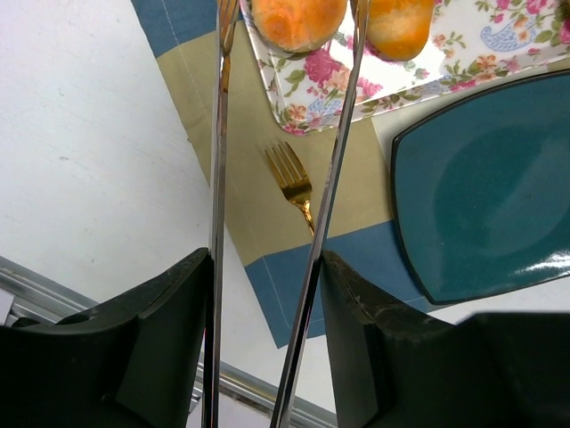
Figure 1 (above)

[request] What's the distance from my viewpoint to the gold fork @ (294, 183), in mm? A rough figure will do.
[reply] 312 mm.
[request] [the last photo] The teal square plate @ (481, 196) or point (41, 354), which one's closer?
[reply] Point (41, 354).
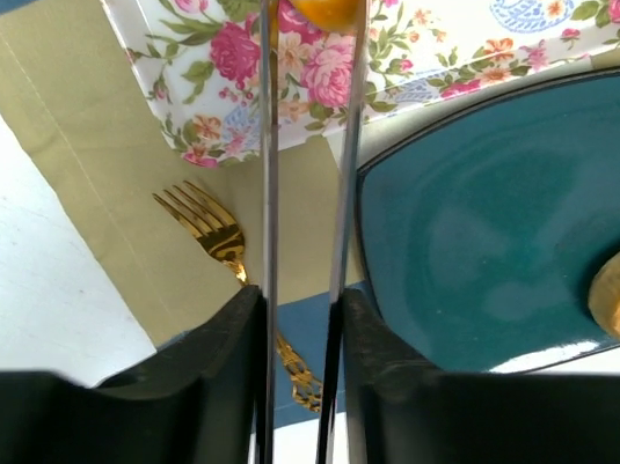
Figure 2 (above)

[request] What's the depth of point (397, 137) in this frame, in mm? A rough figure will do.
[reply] 242 mm.
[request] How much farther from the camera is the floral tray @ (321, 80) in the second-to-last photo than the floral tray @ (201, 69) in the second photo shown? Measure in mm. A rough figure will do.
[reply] 53 mm.
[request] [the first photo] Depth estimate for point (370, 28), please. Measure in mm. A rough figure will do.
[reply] 247 mm.
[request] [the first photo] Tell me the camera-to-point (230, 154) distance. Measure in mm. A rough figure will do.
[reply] 304 mm.
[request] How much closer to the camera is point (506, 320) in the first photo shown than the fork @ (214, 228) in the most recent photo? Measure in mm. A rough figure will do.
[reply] 232 mm.
